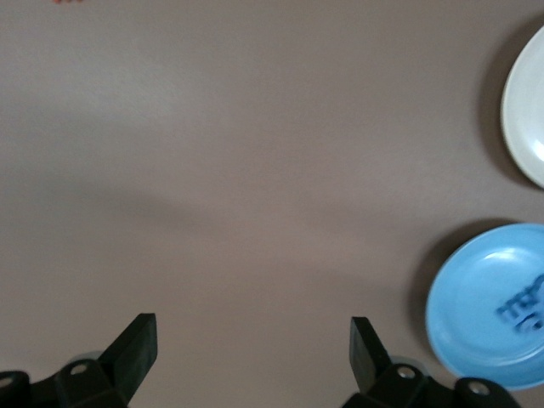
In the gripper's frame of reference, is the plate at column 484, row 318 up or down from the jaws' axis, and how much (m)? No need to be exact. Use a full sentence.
The gripper's vertical error to the plate at column 484, row 318, expressed in its own frame, is 0.09 metres down.

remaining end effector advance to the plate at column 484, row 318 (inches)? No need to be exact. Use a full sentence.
The approach-axis offset between the TCP and the plate at column 484, row 318 is 8 inches.

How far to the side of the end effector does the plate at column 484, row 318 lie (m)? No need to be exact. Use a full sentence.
The side offset from the fingertips to the plate at column 484, row 318 works out to 0.26 metres to the right.

